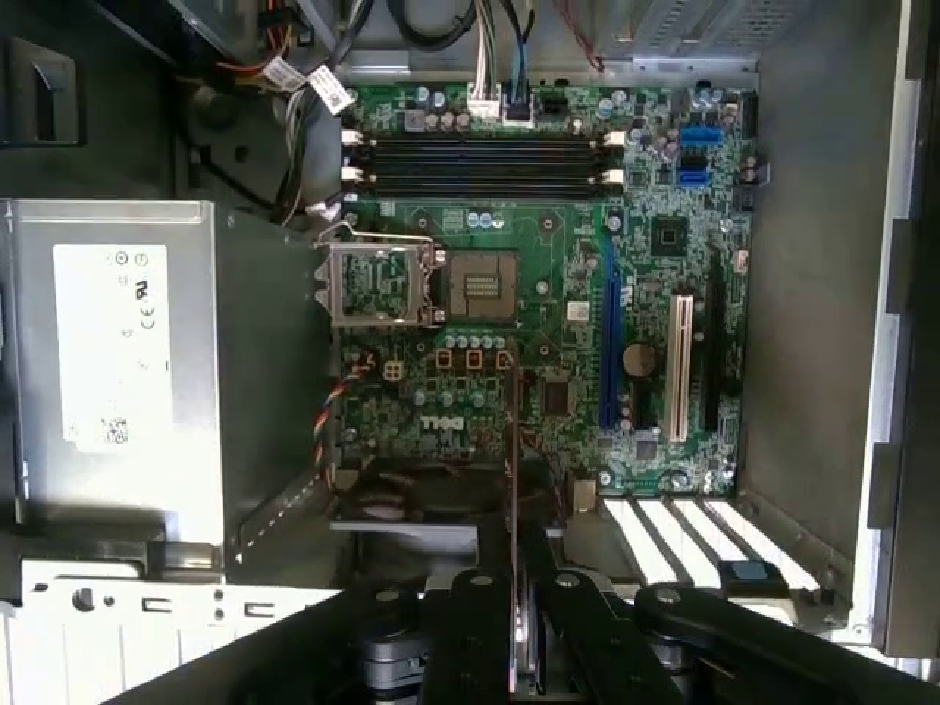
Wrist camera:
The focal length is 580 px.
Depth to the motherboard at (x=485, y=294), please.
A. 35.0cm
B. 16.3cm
A
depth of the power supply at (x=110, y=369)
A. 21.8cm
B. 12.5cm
A
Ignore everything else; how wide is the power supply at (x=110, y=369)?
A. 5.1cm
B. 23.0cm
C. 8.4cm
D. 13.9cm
D
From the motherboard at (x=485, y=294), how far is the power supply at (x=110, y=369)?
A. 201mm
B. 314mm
A
